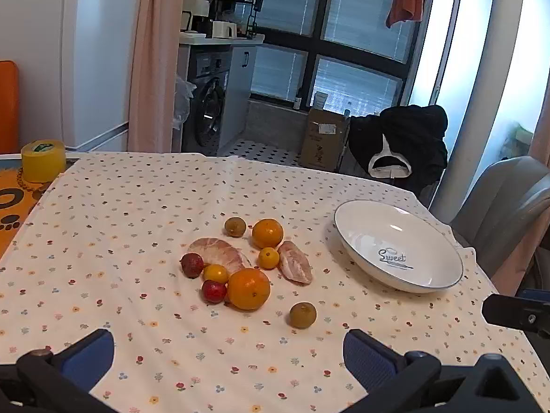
Operator: If the yellow tape roll at (45, 159) should be pushed toward the large orange at (247, 286), do the fingers go on its right or left side in the camera image?
a) right b) left
Robot: b
Operator: To crop away whatever lies beyond the small orange at (268, 231), on the side opposite the yellow tape roll at (45, 159), which edge of the image would you trim, right or left?
a) right b) left
Robot: a
Operator: Which border of the image, right or left, is farther from the white plate at (398, 248)?
a) left b) right
Robot: a
Operator: In standard image coordinates, is the x value of the white plate at (398, 248) greater than half the image width?
a) no b) yes
Robot: b
